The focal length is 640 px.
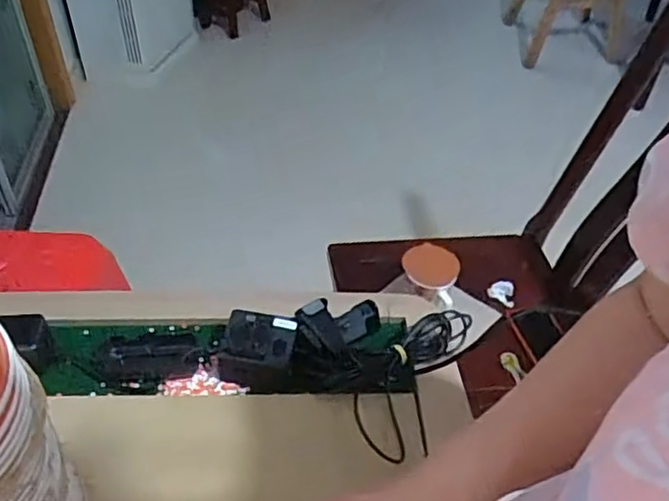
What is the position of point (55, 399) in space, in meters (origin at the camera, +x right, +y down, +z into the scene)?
(-0.301, 0.162, 0.641)

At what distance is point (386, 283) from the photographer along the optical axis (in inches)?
49.29

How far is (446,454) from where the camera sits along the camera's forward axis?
1.267 ft

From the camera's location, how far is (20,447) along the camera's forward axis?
402mm

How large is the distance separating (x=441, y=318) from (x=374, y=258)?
0.589m

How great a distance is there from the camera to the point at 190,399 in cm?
65.3

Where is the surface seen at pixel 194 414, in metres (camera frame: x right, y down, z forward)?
(-0.146, 0.172, 0.635)

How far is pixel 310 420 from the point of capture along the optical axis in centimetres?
63.0

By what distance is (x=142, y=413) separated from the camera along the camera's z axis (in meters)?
0.643

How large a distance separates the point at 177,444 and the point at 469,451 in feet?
1.116

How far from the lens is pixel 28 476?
0.404 m

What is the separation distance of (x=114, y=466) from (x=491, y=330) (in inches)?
31.39

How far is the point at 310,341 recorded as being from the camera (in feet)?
2.258

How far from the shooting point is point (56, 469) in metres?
0.455

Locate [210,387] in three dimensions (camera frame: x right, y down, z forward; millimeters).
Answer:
(-138, 153, 678)
